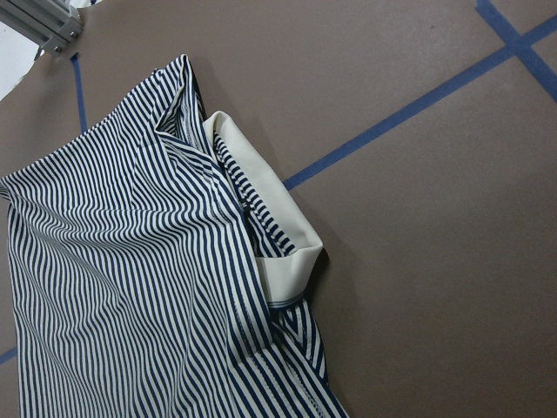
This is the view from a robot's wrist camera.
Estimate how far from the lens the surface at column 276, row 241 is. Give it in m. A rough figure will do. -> Approx. 0.31 m
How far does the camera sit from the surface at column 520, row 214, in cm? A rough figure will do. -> Approx. 24 cm
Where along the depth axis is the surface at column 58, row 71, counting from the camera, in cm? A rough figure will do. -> Approx. 56 cm
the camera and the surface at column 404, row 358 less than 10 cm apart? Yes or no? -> No
